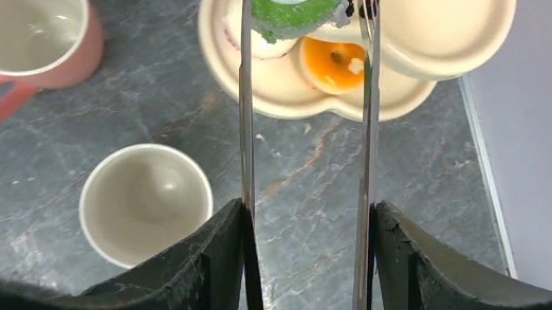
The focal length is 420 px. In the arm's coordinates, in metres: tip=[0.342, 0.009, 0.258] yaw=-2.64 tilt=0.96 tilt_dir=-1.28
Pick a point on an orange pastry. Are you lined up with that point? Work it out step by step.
Orange pastry: at (332, 67)
Spot straight below the gripper: (234, 191)
Offset right in the picture ~ 0.083 m
Offset up in the picture ~ 0.113 m
Picture right, in the arm's axes = (cos(yaw), sin(yaw)) = (cos(-2.64), sin(-2.64)) = (-0.877, -0.481)
Picture up, in the arm's axes = (-sin(yaw), cos(yaw)) = (0.481, -0.877)
Move = offset right * picture right + offset up * picture up = 0.083 * (-0.877, -0.481) + 0.113 * (0.481, -0.877) = (-0.018, -0.139) m
Target = tip + move = (0.342, 0.009) + (-0.018, -0.139) = (0.324, -0.130) m
Length of the move = sqrt((-0.018)**2 + (-0.139)**2) = 0.140 m
Lined up (within 0.02 m)? 0.140 >= 0.02, so no
